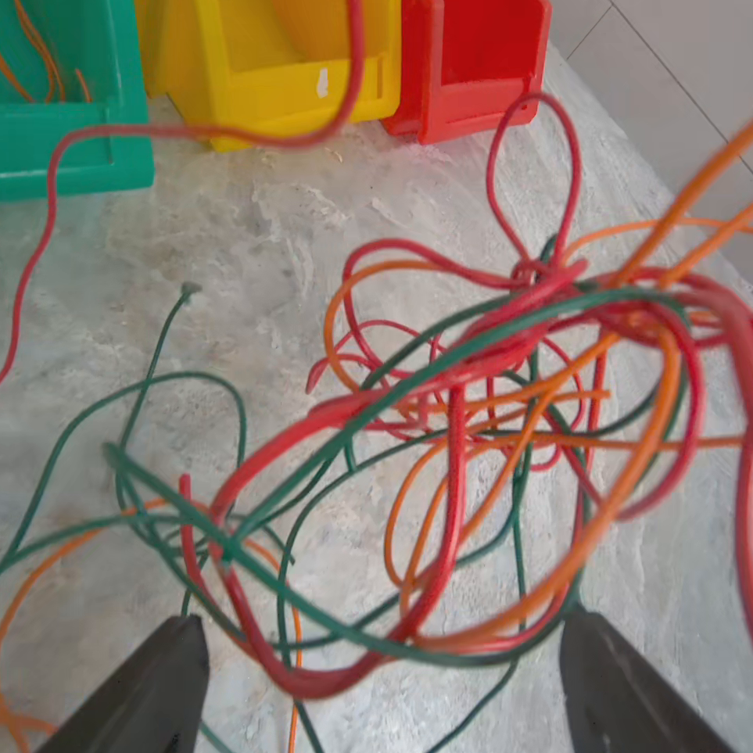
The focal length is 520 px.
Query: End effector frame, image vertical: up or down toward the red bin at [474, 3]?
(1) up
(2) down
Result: (1) up
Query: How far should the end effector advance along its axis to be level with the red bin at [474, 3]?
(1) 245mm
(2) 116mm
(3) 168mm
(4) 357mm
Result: (4) 357mm
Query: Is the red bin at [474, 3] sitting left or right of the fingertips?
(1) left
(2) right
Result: (2) right
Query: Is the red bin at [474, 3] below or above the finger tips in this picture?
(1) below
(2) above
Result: (2) above
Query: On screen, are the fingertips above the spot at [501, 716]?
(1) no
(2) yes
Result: (2) yes
